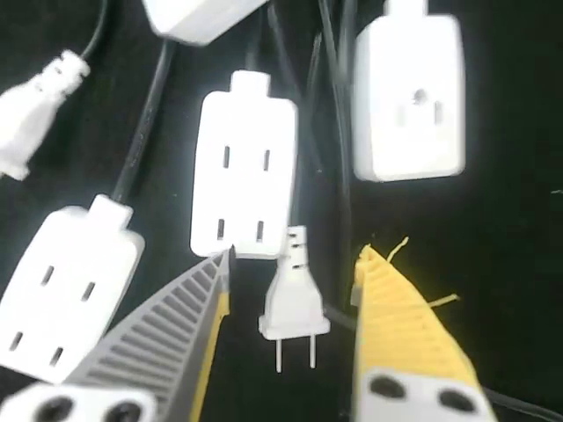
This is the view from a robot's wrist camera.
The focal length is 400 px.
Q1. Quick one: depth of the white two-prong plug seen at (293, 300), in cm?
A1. 13.4cm

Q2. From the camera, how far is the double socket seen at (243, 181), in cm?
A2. 11.6cm

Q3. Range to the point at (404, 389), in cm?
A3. 7.4cm

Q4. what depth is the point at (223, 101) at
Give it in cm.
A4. 11.2cm

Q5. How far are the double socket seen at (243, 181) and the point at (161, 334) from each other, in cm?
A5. 4.7cm

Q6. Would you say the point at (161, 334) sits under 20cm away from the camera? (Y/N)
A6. Y

